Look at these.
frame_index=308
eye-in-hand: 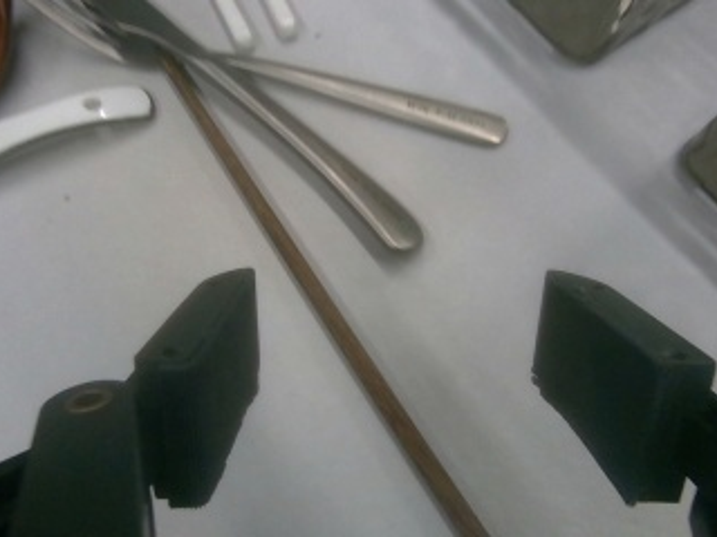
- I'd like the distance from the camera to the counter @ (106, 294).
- 17.0 cm
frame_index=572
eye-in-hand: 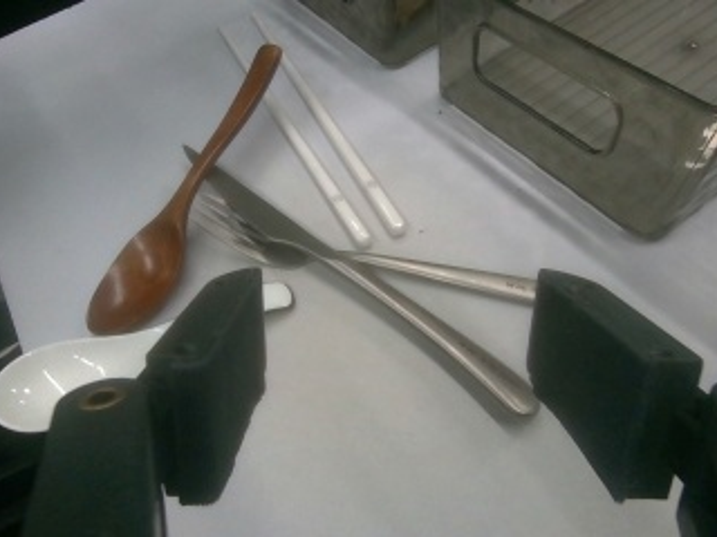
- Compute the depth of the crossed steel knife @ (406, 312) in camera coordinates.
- 21.4 cm
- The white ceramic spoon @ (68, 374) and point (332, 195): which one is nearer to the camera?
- the white ceramic spoon @ (68, 374)
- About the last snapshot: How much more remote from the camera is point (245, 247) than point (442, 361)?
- 4.2 cm
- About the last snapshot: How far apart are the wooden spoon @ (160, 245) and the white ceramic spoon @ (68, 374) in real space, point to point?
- 7.2 cm
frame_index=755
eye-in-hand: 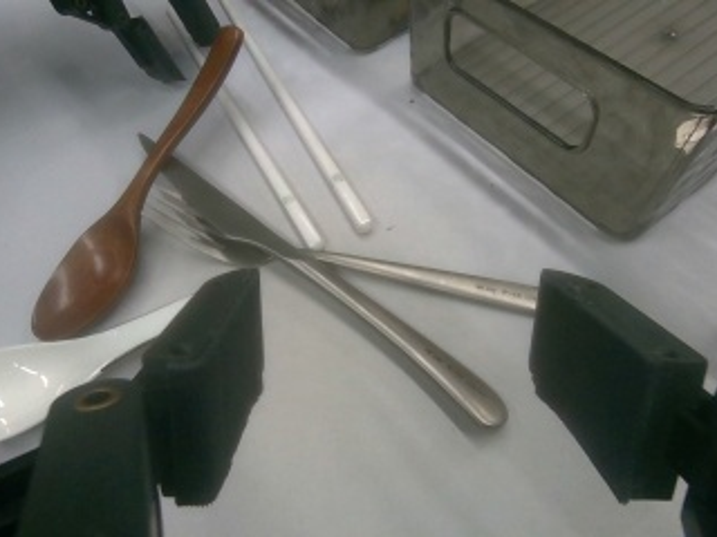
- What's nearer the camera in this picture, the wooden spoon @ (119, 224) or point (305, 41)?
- the wooden spoon @ (119, 224)
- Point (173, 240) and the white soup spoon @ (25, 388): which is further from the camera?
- point (173, 240)
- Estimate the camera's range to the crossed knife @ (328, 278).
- 21.3 cm
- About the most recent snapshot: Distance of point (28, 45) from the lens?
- 34.5 cm
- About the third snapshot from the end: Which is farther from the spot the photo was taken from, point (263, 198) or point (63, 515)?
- point (263, 198)
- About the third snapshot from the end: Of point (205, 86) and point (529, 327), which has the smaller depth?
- point (529, 327)
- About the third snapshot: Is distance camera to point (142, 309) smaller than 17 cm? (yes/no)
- no
